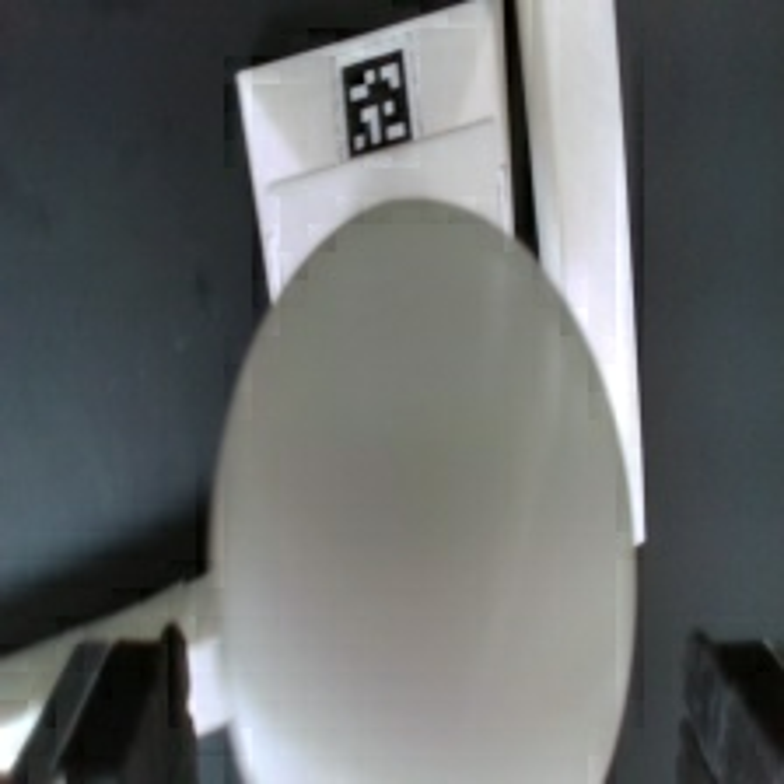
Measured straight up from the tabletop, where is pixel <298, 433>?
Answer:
12.3 centimeters
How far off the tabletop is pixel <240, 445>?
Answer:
12.3 centimeters
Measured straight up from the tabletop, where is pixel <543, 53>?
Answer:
2.9 centimeters
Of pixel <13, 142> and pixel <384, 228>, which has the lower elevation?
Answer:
Pixel <13, 142>
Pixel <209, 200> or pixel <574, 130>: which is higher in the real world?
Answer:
Pixel <574, 130>
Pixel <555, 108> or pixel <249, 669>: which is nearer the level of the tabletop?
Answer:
Pixel <555, 108>
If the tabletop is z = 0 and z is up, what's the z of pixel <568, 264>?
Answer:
2.9 centimeters
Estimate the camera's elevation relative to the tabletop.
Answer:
19.7 centimeters
